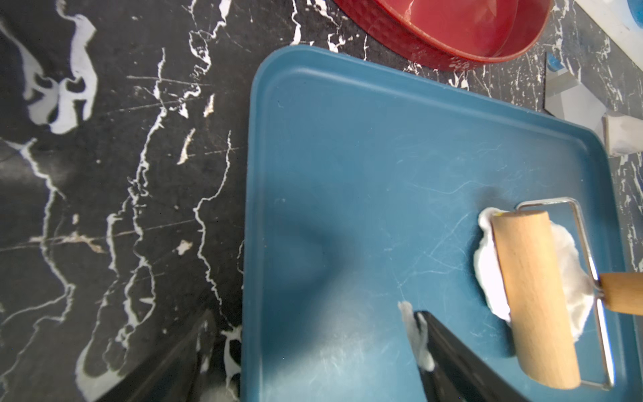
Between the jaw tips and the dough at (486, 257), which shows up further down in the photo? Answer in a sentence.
The jaw tips are further down in the photo.
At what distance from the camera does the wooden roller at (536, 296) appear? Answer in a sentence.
That's 14.7 cm.
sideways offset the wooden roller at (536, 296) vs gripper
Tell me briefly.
Roughly 14.5 cm right.
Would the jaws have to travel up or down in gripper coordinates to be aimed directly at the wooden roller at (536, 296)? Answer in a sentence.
Move down.
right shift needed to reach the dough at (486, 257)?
yep
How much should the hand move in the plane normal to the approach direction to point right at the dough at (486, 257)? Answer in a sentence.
It's 12.6 cm right and 2.4 cm down.
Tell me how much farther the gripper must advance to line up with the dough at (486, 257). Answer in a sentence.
The dough at (486, 257) is 6.5 cm ahead.
